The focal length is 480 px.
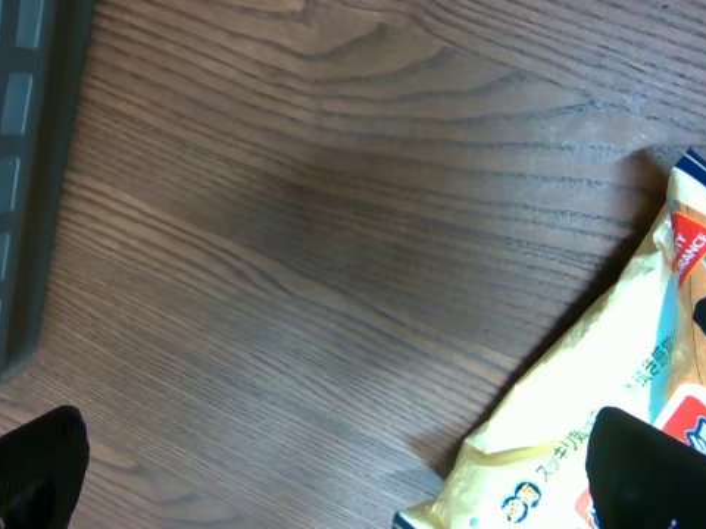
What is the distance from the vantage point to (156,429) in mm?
283

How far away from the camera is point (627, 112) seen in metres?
0.204

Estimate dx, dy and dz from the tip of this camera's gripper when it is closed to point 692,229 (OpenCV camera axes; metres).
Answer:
(0.126, -0.046, 0.079)

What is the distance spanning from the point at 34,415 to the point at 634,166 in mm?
367

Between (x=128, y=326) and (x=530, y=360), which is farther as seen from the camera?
(x=128, y=326)

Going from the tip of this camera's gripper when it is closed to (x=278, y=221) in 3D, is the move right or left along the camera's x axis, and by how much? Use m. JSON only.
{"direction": "left", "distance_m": 0.032}

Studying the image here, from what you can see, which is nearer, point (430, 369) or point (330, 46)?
point (330, 46)

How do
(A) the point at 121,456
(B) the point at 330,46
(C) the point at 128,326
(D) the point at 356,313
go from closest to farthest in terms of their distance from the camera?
(B) the point at 330,46, (D) the point at 356,313, (C) the point at 128,326, (A) the point at 121,456

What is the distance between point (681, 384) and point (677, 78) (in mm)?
122

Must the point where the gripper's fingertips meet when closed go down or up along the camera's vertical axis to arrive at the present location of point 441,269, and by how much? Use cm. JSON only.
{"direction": "up", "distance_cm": 3.2}

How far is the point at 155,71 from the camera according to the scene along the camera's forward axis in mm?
233

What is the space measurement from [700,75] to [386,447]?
221mm

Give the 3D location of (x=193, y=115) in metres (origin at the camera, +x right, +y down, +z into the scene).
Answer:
(-0.080, -0.075, 0.235)

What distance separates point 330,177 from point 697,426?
7.10 inches

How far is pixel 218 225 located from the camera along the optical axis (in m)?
0.246

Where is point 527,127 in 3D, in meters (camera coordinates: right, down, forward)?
(0.076, -0.060, 0.212)

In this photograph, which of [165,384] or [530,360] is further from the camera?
[165,384]

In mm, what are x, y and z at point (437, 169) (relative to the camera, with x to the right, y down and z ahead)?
(39, -44, 222)

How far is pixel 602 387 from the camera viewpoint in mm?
213

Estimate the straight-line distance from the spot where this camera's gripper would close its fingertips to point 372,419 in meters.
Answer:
0.169

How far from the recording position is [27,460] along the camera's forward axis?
0.070m

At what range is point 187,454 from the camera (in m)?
0.283

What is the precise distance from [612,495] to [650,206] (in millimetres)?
165

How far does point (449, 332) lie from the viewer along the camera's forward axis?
0.238 metres

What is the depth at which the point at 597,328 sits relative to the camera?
0.207 metres

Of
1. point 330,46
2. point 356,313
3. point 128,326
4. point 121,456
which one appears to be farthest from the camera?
point 121,456

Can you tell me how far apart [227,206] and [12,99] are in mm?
101
